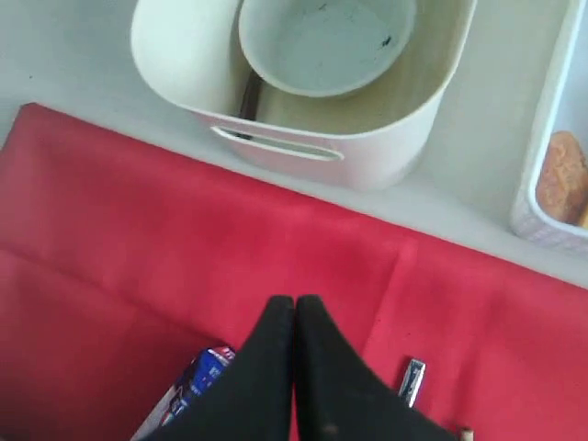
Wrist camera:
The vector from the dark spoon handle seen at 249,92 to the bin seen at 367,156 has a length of 168 mm.
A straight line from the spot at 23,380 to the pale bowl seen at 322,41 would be 367 mm long.
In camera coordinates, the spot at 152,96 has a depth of 410 mm.
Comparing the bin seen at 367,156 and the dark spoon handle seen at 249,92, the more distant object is the dark spoon handle.
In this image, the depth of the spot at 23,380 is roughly 368 mm.
